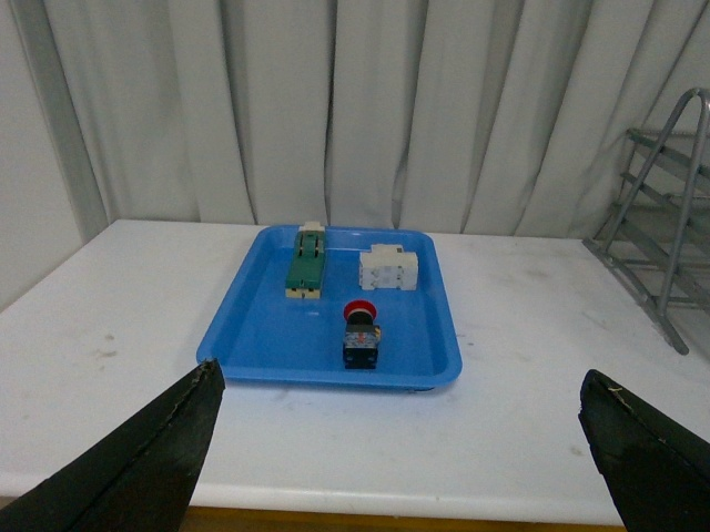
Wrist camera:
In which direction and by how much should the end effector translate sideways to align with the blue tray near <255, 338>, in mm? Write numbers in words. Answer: Left by one hundred twenty millimetres
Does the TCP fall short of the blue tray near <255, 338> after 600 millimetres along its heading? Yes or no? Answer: No
